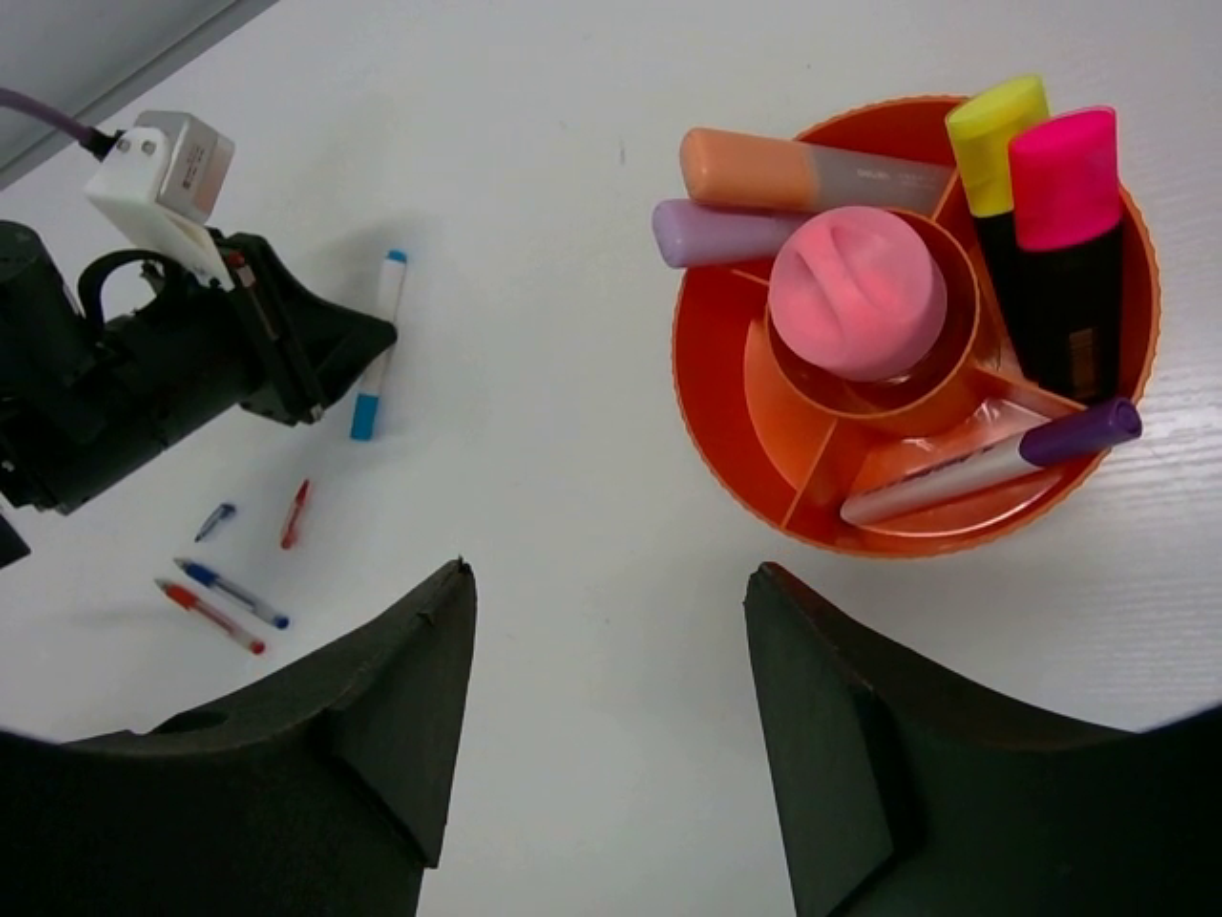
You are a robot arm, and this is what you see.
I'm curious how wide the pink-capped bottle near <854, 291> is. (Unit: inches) Probably around 1.9 inches.
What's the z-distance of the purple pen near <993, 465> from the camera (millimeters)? The depth is 227 millimeters.
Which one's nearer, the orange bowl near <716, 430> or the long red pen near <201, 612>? Should be the orange bowl.
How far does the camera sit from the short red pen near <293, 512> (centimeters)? Its depth is about 51.3 centimeters.
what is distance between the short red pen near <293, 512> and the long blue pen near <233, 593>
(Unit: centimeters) They're about 8.8 centimeters apart.
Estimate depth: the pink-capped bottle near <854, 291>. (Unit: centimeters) I'd estimate 18.0 centimeters.
